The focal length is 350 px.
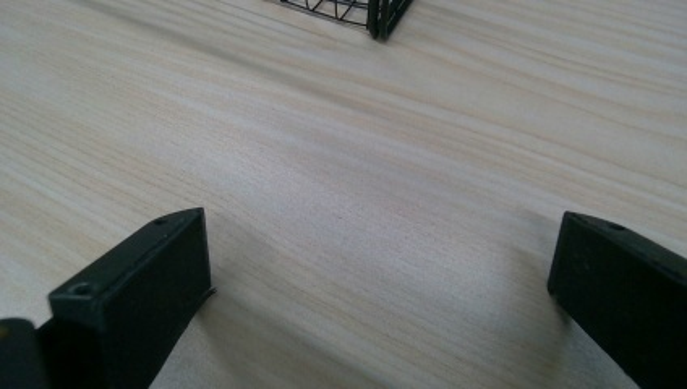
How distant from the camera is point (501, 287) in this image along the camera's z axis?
5.19 inches

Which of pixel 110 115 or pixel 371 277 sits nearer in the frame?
pixel 371 277

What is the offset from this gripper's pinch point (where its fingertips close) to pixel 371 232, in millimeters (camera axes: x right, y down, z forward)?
(3, 9, 31)

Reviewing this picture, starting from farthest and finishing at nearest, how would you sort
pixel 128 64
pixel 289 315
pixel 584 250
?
pixel 128 64
pixel 289 315
pixel 584 250

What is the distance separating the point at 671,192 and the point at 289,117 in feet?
0.565

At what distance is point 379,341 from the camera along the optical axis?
124mm

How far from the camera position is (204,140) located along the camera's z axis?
168mm

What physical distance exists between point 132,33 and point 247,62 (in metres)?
0.078

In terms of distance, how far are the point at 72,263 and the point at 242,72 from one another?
0.391ft

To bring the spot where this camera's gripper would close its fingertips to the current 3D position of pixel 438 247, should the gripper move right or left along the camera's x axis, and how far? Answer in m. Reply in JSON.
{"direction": "right", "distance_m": 0.029}

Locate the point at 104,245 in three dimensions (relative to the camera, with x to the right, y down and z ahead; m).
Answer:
(-0.098, 0.021, 0.144)

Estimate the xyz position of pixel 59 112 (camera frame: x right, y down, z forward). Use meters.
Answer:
(-0.147, -0.042, 0.180)

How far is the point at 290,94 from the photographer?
18.1cm

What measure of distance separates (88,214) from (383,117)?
0.140 metres

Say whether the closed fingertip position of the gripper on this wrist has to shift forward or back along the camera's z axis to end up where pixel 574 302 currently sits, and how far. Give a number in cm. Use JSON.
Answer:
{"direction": "back", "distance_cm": 2.2}

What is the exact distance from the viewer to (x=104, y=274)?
6.2 cm

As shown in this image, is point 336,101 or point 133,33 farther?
point 133,33

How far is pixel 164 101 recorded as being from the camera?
18.1 cm

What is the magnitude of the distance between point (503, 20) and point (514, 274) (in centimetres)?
15.2

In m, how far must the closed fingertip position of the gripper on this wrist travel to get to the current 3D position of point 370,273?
0.034

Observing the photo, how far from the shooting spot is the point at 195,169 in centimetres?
16.1

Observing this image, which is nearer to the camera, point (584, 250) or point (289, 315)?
point (584, 250)

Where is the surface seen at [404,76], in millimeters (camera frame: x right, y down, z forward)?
(32, -61, 184)

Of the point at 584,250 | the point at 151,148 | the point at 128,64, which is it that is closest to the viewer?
the point at 584,250

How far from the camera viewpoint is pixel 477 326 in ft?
0.413

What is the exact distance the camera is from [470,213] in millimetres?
147

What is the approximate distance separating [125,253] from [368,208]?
0.317ft
